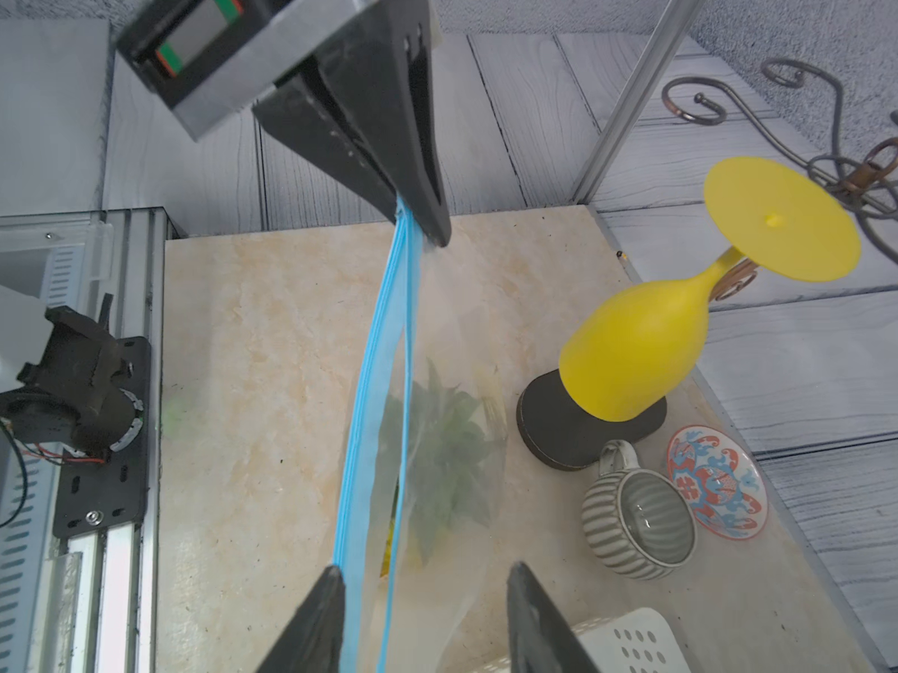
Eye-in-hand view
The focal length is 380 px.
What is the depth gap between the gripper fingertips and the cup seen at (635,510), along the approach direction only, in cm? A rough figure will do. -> Something like 21 cm.
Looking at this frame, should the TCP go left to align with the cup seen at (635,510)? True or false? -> False
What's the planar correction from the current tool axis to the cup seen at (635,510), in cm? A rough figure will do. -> Move the gripper 20 cm right and 21 cm down.
